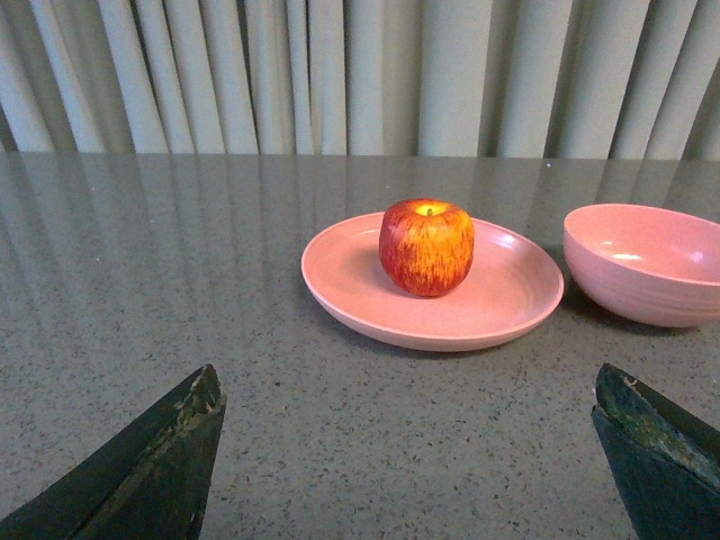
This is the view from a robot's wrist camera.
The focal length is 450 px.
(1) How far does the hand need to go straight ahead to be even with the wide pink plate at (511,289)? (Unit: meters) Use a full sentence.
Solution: The axial distance from the jaws to the wide pink plate at (511,289) is 0.219 m.
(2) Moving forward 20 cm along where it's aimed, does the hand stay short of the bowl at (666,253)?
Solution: yes
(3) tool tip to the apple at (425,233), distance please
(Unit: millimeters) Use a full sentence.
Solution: The Euclidean distance from the gripper fingertips to the apple at (425,233) is 215 mm.
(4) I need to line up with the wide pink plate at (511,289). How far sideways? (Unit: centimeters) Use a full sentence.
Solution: The lateral move that lines the hand up with the wide pink plate at (511,289) is 10.9 cm to the right.
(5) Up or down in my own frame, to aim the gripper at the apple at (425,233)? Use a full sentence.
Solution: To aim directly at the apple at (425,233), the end effector must shift, in its own frame, down.
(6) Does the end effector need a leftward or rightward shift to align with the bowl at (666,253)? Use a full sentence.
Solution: To reach the bowl at (666,253), the hand has to go right.
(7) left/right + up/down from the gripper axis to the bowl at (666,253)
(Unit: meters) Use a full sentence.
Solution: The alignment correction needed for the bowl at (666,253) in the end effector's frame is 0.244 m to the right and 0.098 m down.
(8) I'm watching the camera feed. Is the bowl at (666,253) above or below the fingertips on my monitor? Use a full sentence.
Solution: In the image, the bowl at (666,253) is above the fingertips.
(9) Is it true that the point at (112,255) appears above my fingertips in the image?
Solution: Yes.
